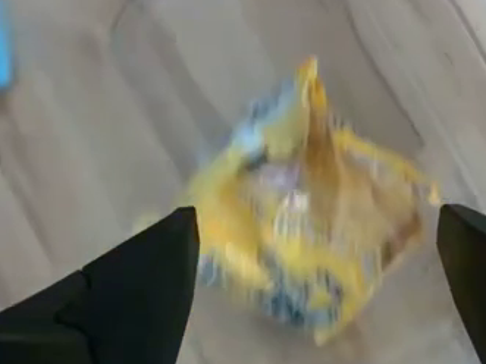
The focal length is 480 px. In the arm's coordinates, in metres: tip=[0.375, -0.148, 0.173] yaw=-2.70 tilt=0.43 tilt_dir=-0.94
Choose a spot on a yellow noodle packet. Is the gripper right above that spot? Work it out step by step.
Yellow noodle packet: at (306, 197)
Where the gripper would land: (329, 206)
Gap right in the picture ≈ -0.010 m
Gap up in the picture ≈ 0.005 m
Picture right, in the arm's axes = (cos(yaw), sin(yaw)) = (cos(-2.70), sin(-2.70)) = (-0.904, -0.427)
Picture up, in the arm's axes = (-sin(yaw), cos(yaw)) = (0.427, -0.904)
Move = gap right × picture right + gap up × picture up = -0.010 × (-0.904, -0.427) + 0.005 × (0.427, -0.904) = (0.011, 0.000) m
Goal = tip + move = (0.375, -0.148) + (0.011, 0.000) = (0.386, -0.148) m
Length of the move = √(0.011² + 0.000²) = 0.011 m
Lined up (within 0.02 m)? 0.011 < 0.02, so yes
